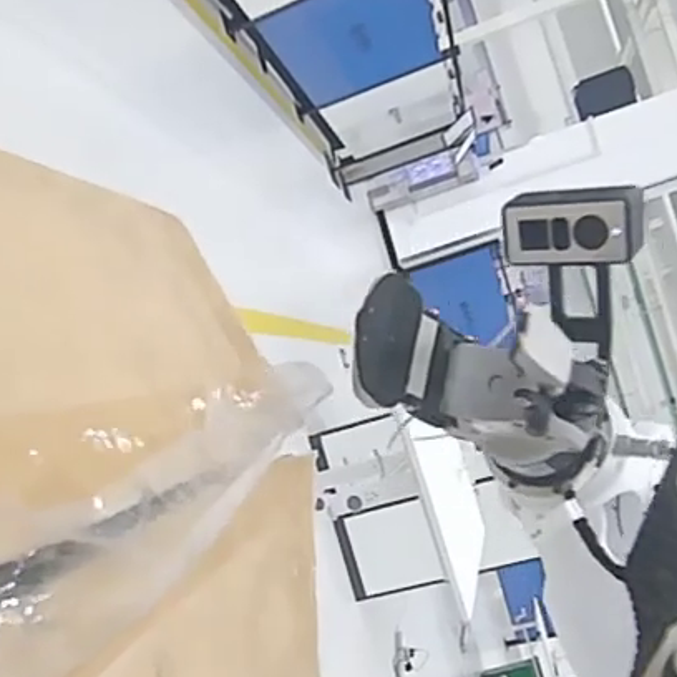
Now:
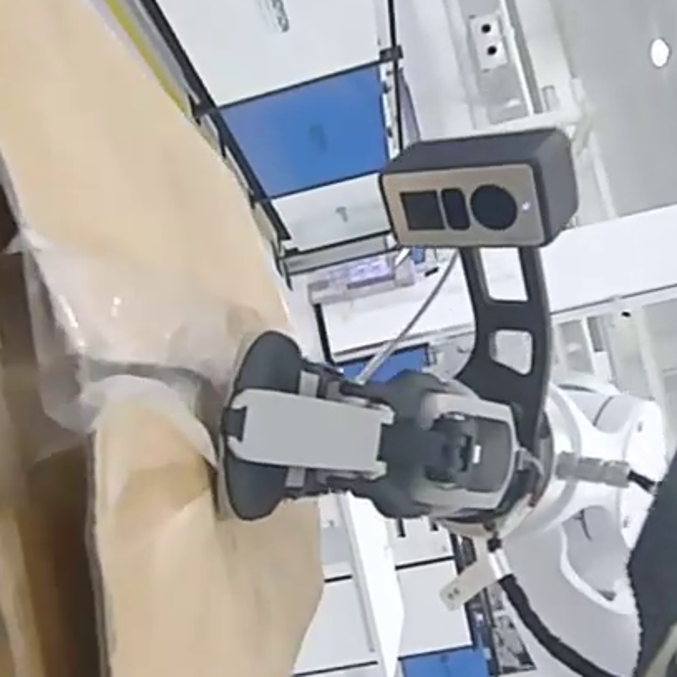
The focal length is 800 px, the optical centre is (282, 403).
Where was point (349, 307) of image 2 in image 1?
[413, 211]
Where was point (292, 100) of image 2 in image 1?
[330, 1]
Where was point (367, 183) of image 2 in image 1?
[422, 81]
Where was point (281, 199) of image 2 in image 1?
[329, 108]
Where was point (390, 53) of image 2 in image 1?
out of view
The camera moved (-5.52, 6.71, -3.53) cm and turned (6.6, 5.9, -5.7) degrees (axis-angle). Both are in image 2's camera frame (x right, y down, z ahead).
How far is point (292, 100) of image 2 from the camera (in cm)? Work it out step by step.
In image 1: (330, 1)
Lens distortion: too large to triangulate
Depth by eye ~ 407.2 cm
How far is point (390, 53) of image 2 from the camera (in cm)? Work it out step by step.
In image 1: out of view, so can't triangulate
Depth by eye ~ 380.1 cm
